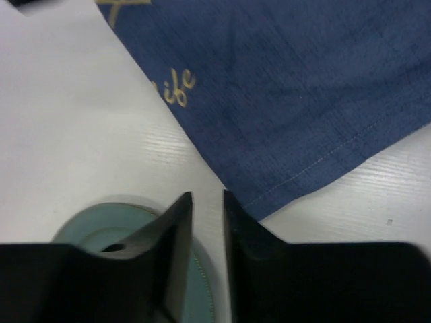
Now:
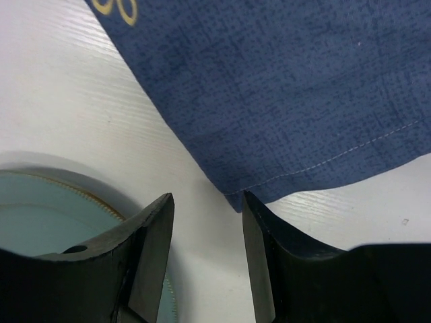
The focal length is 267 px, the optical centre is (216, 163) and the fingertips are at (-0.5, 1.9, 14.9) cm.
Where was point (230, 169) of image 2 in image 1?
[243, 183]
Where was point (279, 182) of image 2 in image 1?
[278, 191]
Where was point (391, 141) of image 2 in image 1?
[343, 151]
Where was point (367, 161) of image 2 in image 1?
[332, 167]
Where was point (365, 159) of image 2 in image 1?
[330, 166]
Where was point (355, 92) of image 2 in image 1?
[311, 125]
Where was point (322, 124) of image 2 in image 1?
[295, 147]
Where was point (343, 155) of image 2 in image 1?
[314, 165]
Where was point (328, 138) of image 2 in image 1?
[301, 154]
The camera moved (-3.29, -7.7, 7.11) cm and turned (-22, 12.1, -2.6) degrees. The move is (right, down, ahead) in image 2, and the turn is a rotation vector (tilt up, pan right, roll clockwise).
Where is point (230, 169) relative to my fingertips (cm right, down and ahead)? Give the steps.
In image 1: (243, 183)
Lens distortion: small
With the camera's turn undone = (243, 183) rotated by (22, -12.1, 2.6) degrees = (187, 77)
Disparity in y = 77 - 169 = -92 px
Pixels from centre = 77 - 163 = -86 px
Depth = (focal length * move down - pixels from centre * move ahead) / disparity = (267 * (-7.7) - (-86) * 7.11) / (-92) = (-2055.9 - (-611.46)) / (-92) = -1444.44 / (-92) = 15.7 cm
Right of the camera = (x - centre x) * depth / focal length = (230 - 216) * 15.7 / 267 = 0.8 cm
Down from the camera = (y - centre y) * depth / focal length = (169 - 163) * 15.7 / 267 = 0.4 cm
Offset = (right, down, depth) - fingertips = (0.8, 0.4, 15.7) - (-0.5, 1.9, 14.9) = (1.3, -1.5, 0.8) cm
Between the fingers? no
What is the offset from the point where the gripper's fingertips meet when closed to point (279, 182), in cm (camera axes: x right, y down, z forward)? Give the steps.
In image 1: (278, 191)
Lens distortion: small
With the camera's turn undone = (278, 191) rotated by (22, -12.1, 2.6) degrees = (222, 88)
Disparity in y = 88 - 182 = -94 px
Pixels from centre = 88 - 163 = -75 px
Depth = (focal length * move down - pixels from centre * move ahead) / disparity = (267 * (-7.7) - (-75) * 7.11) / (-94) = (-2055.9 - (-533.25)) / (-94) = -1522.65 / (-94) = 16.2 cm
Right of the camera = (x - centre x) * depth / focal length = (279 - 216) * 16.2 / 267 = 3.8 cm
Down from the camera = (y - centre y) * depth / focal length = (182 - 163) * 16.2 / 267 = 1.2 cm
Offset = (right, down, depth) - fingertips = (3.8, 1.2, 16.2) - (-0.5, 1.9, 14.9) = (4.3, -0.7, 1.3) cm
Between the fingers? maybe
